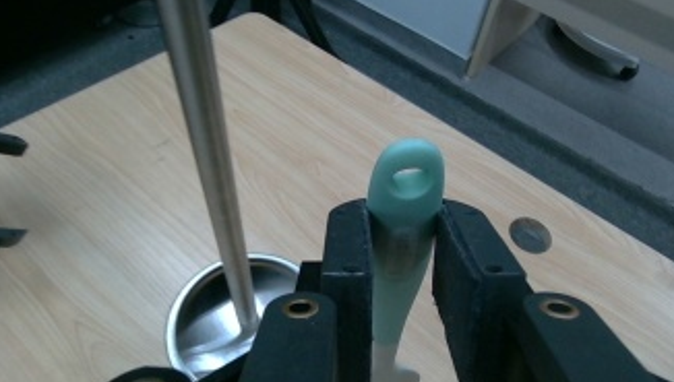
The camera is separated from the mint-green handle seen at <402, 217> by 102 millimetres.
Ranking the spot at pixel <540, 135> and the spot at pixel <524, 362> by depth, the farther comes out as the spot at pixel <540, 135>.
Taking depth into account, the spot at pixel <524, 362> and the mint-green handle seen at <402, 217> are 42 millimetres apart.
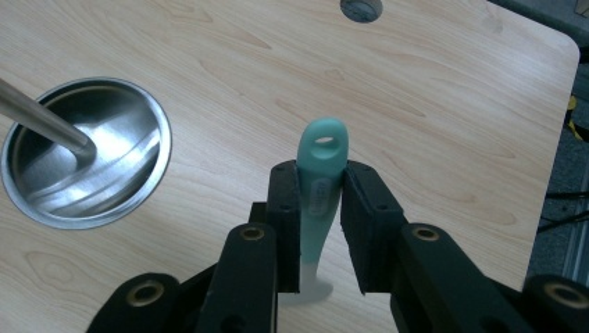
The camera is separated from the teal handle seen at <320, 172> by 103 millimetres.
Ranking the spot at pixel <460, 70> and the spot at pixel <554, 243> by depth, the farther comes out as the spot at pixel <554, 243>.
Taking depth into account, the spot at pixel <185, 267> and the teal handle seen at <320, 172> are 198 millimetres apart.
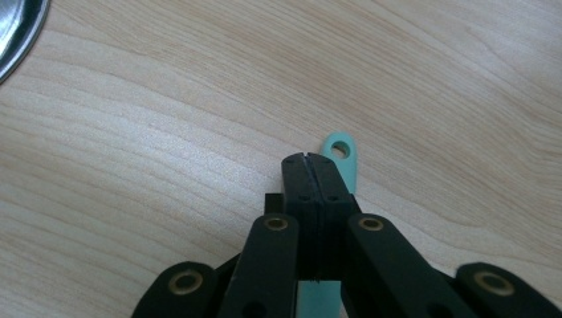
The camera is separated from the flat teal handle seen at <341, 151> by 125 millimetres.
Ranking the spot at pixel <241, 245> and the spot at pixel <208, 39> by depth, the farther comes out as the spot at pixel <208, 39>.
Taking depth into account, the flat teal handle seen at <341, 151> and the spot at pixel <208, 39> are 80 millimetres apart.
